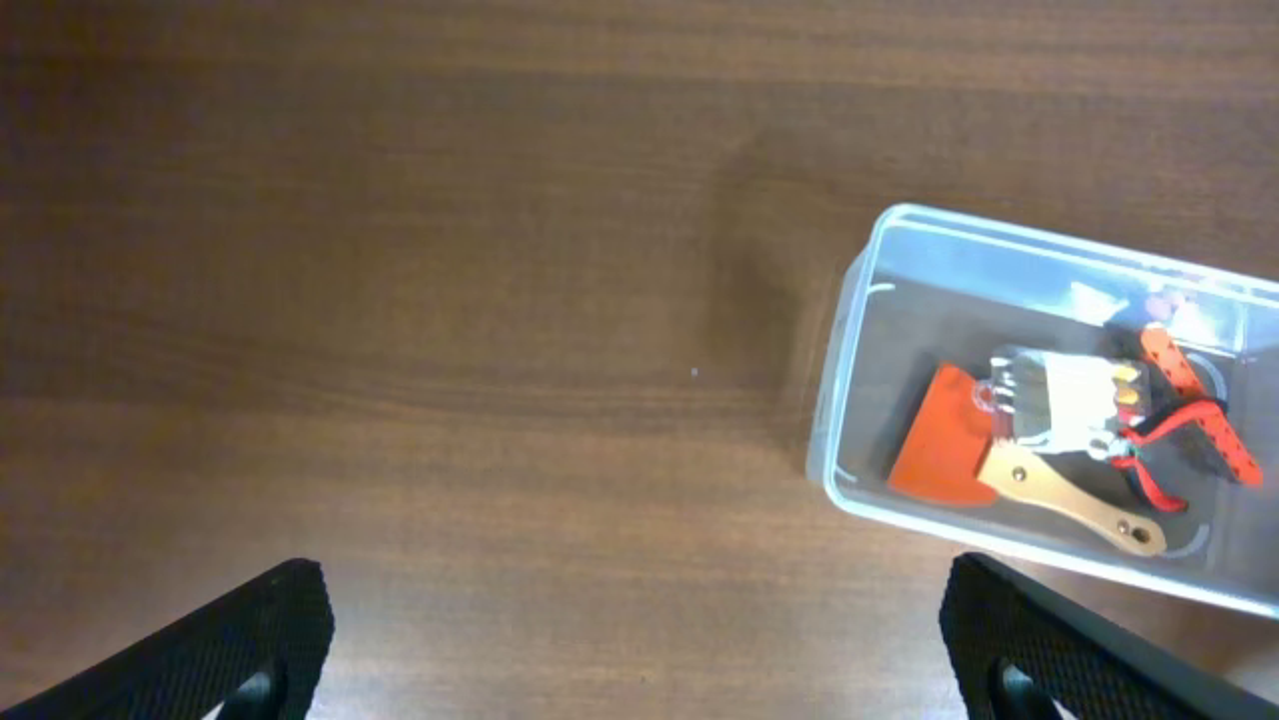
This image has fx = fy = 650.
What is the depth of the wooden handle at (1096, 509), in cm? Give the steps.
Actual span ≈ 13.1 cm
Edge pixels: (986, 460), (1165, 540)
Span in the image = √((1165 - 986)² + (540 - 460)²) = 196 px
Distance = focal length · actual span / span in the image = 650 · 13.1 / 196 = 43.4 cm
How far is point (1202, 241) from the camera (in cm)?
47.9
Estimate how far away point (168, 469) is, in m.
0.47
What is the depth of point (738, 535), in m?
0.46
